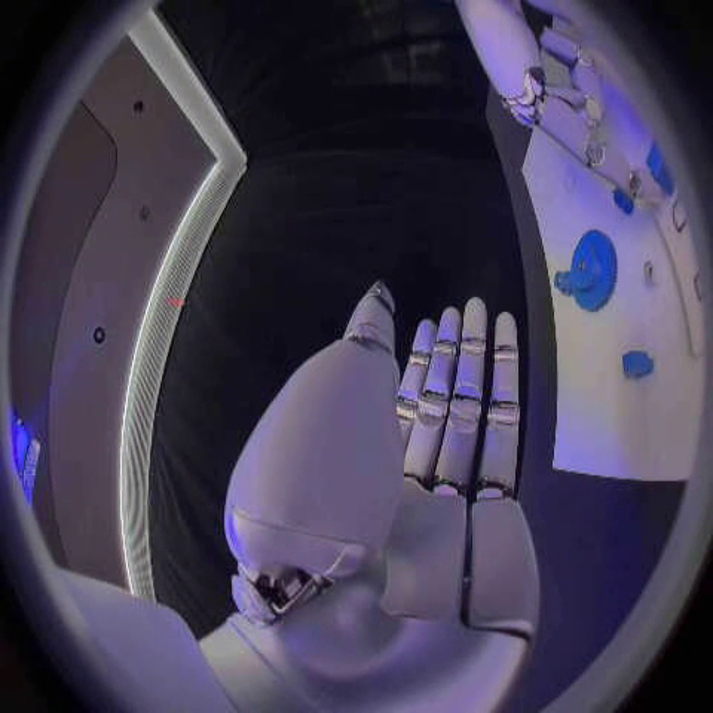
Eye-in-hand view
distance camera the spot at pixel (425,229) It's 557 mm away.
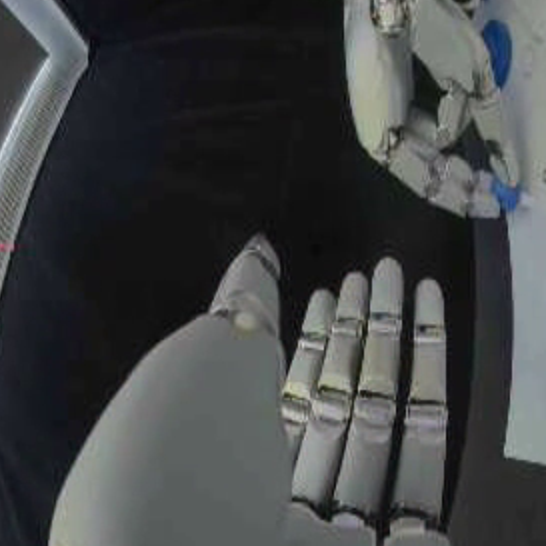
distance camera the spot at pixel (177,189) It's 615 mm away.
